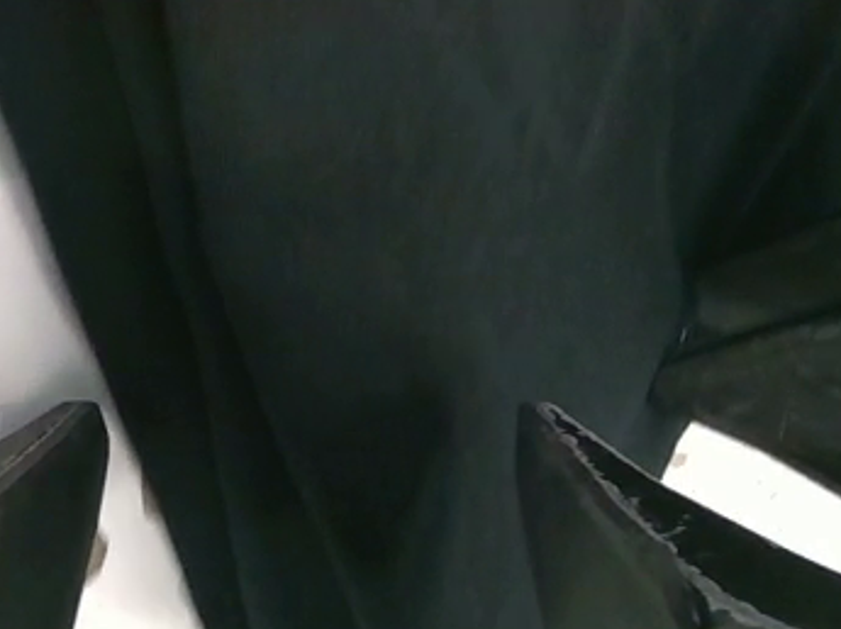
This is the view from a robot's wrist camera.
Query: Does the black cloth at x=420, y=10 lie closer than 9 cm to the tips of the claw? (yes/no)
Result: Yes
